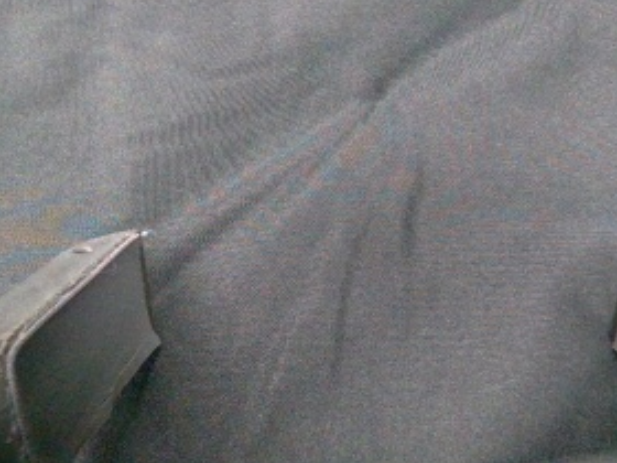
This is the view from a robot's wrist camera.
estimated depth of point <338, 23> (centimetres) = 12.8
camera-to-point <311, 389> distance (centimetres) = 9.6
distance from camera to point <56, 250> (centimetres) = 9.8
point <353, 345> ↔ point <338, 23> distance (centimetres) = 8.5
